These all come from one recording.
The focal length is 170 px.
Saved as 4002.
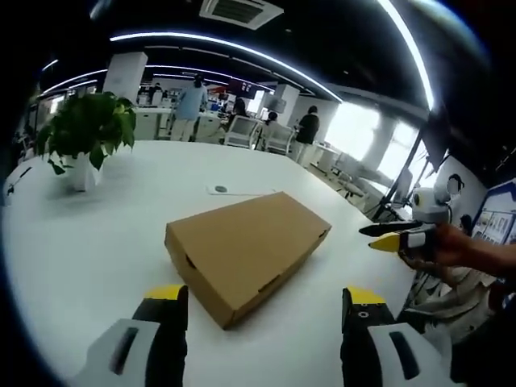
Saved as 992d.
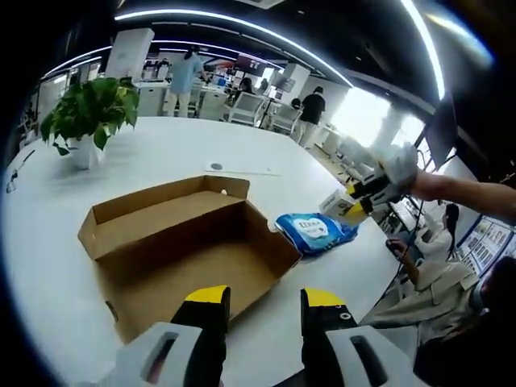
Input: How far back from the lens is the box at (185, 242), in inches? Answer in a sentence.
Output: The box at (185, 242) sits 10.5 inches from the camera.
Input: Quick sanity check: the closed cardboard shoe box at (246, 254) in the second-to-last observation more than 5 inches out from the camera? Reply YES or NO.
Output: YES
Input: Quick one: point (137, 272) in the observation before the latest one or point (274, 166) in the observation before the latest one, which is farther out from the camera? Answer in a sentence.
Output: Comparing how far point (274, 166) in the observation before the latest one and point (137, 272) in the observation before the latest one are from the camera, the farther is point (274, 166) in the observation before the latest one.
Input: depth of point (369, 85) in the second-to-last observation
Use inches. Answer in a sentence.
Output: The image puts point (369, 85) in the second-to-last observation at a depth of 105.7 inches.
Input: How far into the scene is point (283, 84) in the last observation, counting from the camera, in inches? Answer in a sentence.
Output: Point (283, 84) in the last observation appears at a camera distance of 108.7 inches.
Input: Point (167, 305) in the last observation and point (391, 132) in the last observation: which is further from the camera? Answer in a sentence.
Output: Between point (391, 132) in the last observation and point (167, 305) in the last observation, the one that lies farther from the camera is point (391, 132) in the last observation.
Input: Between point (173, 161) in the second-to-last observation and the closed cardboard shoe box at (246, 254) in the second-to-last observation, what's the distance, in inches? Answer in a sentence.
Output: Point (173, 161) in the second-to-last observation and the closed cardboard shoe box at (246, 254) in the second-to-last observation sit about 22.6 inches from each other.
